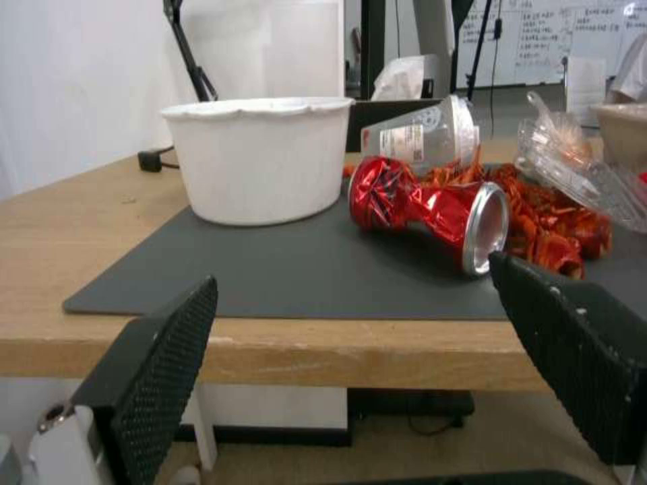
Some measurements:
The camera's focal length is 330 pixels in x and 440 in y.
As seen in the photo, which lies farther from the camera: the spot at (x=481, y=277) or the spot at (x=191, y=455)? the spot at (x=191, y=455)
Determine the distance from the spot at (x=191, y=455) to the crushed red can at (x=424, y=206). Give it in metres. 1.147 metres
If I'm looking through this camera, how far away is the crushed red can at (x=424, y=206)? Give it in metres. 0.241 metres
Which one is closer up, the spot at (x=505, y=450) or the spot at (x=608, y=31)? the spot at (x=505, y=450)
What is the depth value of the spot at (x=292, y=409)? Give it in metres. 1.105 metres
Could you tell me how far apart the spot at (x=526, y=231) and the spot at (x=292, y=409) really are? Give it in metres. 0.986 metres
